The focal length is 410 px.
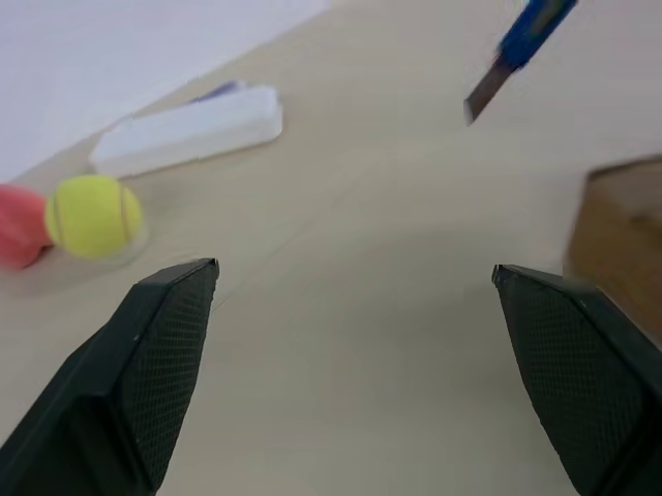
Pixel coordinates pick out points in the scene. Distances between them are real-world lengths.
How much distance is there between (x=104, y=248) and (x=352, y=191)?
200 mm

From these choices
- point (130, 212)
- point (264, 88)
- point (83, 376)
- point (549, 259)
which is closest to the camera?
point (83, 376)

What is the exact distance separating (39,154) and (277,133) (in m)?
0.335

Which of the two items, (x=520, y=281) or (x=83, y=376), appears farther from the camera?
(x=520, y=281)

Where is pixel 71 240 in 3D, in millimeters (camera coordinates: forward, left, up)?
(300, 192, 7)

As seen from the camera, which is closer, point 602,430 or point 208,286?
point 602,430

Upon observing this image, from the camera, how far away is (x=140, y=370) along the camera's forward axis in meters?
0.062

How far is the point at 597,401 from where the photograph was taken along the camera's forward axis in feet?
0.212

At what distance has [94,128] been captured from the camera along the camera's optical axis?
549mm

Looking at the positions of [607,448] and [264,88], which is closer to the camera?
[607,448]

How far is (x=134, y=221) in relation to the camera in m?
0.316

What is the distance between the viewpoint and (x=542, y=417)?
80 mm

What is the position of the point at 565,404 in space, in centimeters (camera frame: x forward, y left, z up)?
(7.2, -4.2, -2.8)

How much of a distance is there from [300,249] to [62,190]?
0.181 metres

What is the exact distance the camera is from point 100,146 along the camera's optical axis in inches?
18.28

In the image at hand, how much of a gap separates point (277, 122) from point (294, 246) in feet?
0.576

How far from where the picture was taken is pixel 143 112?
574 mm

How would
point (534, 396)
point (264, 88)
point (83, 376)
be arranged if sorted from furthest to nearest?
point (264, 88) → point (534, 396) → point (83, 376)

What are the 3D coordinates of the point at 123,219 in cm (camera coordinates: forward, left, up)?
(31.2, 16.0, 2.3)

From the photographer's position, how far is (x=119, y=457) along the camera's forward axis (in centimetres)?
6.1

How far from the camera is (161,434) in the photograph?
6.9 cm

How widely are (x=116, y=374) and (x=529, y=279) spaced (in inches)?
3.15
